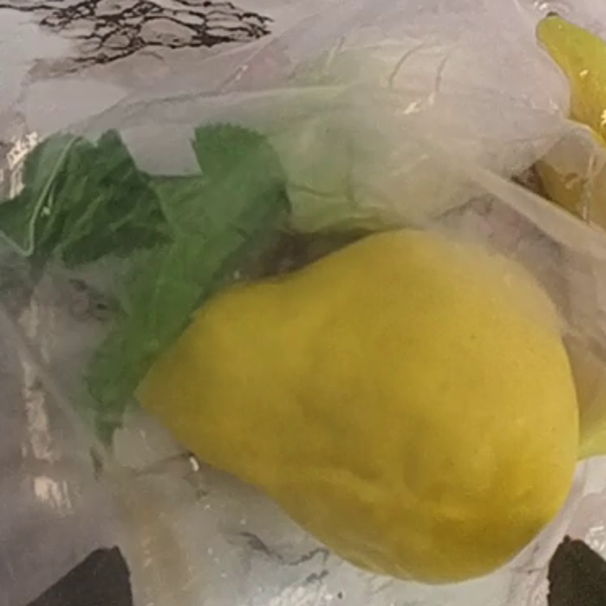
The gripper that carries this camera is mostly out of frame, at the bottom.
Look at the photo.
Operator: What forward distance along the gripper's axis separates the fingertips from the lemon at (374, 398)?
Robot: 0.008 m in the pointing direction.
